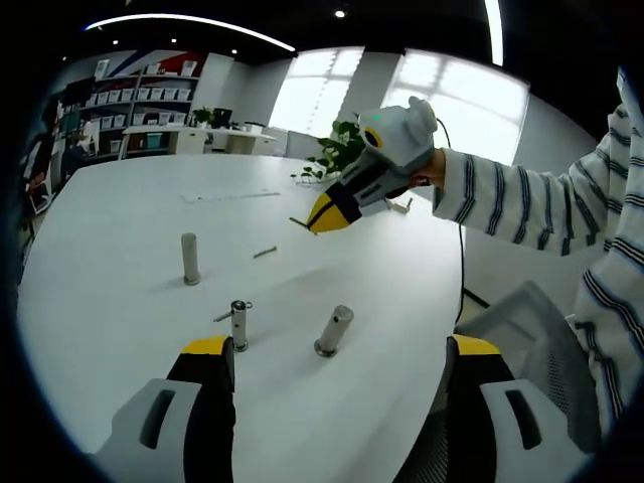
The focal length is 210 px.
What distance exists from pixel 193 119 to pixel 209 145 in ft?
4.555

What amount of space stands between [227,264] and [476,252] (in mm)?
2484

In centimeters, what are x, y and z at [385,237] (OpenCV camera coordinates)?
(13.8, -2.4, 58.9)

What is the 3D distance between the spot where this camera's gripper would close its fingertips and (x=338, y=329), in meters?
0.080

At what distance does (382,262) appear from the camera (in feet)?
1.487

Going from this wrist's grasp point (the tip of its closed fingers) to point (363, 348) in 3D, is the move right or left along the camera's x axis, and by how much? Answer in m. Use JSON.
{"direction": "right", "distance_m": 0.030}

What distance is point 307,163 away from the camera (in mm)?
1333

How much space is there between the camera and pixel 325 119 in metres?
3.044

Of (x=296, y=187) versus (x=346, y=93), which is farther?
(x=346, y=93)

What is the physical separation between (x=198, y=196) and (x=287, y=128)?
3850 millimetres

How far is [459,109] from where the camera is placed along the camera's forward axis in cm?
183.3

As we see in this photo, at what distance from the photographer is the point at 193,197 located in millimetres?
424

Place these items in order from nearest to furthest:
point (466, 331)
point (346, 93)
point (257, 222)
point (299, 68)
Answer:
point (466, 331) < point (257, 222) < point (346, 93) < point (299, 68)

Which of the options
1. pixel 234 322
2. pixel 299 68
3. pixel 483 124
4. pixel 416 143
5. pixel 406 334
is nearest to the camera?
pixel 234 322

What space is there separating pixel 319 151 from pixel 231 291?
5.758 feet

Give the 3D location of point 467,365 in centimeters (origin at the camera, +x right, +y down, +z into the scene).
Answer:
(5.9, 5.4, 7.2)

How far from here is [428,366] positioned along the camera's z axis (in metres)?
0.234

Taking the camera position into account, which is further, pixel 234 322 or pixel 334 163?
pixel 334 163

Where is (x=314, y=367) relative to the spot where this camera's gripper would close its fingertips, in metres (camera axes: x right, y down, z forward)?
(-0.027, 0.068, 0.081)

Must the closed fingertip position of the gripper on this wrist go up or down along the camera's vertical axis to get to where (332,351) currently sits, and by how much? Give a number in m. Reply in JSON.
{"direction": "down", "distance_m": 0.057}

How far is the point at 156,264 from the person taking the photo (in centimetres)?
22.2

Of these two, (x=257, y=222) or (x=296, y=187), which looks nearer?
(x=257, y=222)

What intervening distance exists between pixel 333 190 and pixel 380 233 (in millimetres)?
364

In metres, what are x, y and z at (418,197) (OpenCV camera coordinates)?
(0.710, -0.425, 1.737)

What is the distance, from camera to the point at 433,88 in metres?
1.926

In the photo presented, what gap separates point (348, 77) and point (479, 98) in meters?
2.017

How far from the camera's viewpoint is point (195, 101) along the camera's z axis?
3.234 m
